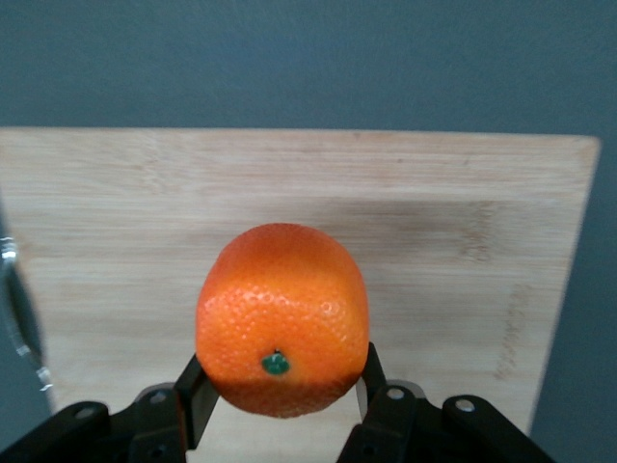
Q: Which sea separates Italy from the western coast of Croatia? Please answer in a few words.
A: The Adriatic Sea
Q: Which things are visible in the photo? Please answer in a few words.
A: An orange fruit, a wooden board, black gripper fingers, a blue-grey surface and a partly visible shiny object
Q: Tell me how far it is between pixel column 449, row 214 and the orange located at column 281, row 319. Report lengths in inches. Return JSON.
A: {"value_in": 5.1}
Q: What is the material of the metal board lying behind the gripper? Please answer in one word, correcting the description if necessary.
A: Wood
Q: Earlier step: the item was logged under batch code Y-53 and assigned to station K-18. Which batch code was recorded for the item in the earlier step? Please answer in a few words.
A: Batch code Y-53
Q: Tell me the distance from the viewpoint to pixel column 570, row 248. Report lengths in inches. Return JSON.
A: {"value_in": 8.3}
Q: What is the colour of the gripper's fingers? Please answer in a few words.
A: They are black.
Q: which is nearer, pixel column 493, row 243 or the orange located at column 281, row 319
Return JSON.
A: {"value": "orange located at column 281, row 319"}
